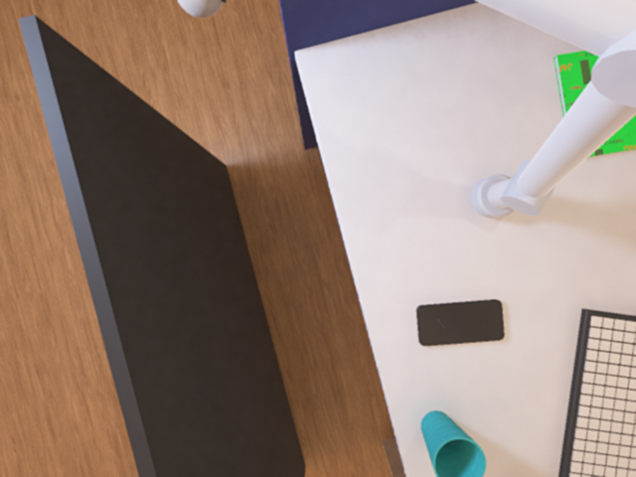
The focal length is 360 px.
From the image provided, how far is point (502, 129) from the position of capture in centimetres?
62.8

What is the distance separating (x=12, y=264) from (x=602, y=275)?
5.744 ft

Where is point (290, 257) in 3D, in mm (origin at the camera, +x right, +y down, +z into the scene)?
(-99, 70, 1324)

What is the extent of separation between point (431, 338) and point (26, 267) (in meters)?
1.444

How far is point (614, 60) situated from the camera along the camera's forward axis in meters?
0.218

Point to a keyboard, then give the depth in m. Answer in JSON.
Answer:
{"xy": [602, 398], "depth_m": 0.613}

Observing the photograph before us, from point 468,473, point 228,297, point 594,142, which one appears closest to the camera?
point 594,142

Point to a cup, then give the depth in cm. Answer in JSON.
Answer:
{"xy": [453, 452], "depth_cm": 59.0}

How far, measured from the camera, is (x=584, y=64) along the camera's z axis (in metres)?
0.618

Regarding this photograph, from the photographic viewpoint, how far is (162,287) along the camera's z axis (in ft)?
1.884

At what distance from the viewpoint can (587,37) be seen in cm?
22.4

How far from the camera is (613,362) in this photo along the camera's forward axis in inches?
24.03

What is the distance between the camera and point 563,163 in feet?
1.205

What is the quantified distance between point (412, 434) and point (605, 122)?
0.554 metres

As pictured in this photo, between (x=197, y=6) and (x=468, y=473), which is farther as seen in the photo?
(x=468, y=473)

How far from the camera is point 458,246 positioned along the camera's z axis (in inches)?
24.73

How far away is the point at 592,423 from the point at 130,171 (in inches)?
33.92

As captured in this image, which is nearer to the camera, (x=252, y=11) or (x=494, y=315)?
(x=494, y=315)

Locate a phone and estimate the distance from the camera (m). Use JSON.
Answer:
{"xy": [460, 322], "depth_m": 0.620}

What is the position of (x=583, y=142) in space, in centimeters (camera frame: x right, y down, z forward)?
(23.3, -8.4, 32.0)
